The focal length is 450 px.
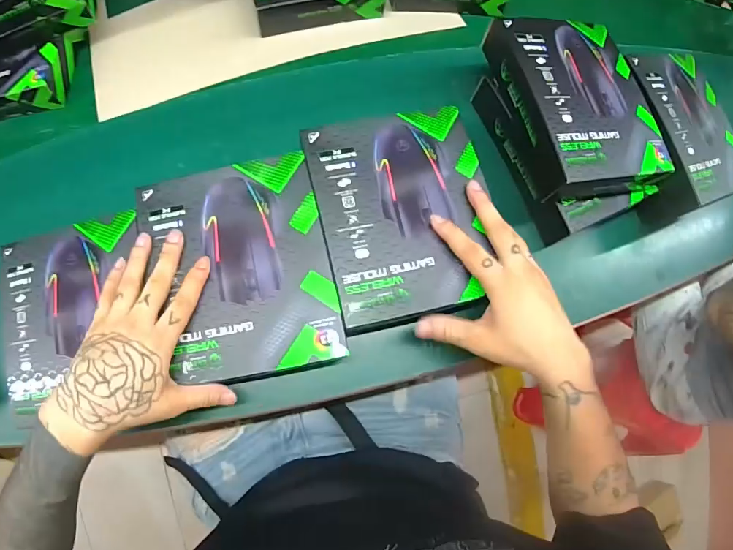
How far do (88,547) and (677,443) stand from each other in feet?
4.73

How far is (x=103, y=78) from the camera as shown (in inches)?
17.22

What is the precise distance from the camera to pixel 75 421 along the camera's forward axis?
0.25m

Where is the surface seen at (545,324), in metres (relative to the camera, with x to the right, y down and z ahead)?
(0.147, 0.039, 0.344)

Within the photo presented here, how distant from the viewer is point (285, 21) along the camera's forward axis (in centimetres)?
45.6

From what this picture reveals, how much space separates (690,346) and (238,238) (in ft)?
2.48

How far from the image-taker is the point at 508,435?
1.12 meters

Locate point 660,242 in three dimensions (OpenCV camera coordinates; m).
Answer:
(0.371, -0.038, 0.470)

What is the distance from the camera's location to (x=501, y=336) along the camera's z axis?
354 mm

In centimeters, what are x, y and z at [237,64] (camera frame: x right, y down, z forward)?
(-13.8, -24.2, 45.7)

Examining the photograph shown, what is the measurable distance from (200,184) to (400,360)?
243mm

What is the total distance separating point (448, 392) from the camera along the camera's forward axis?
24.20 inches

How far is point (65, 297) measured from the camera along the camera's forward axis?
12.91 inches

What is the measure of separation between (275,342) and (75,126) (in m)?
0.37

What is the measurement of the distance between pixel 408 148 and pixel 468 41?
0.744ft

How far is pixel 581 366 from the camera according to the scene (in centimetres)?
34.3

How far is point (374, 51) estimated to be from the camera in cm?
48.0

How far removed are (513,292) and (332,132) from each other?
211 millimetres
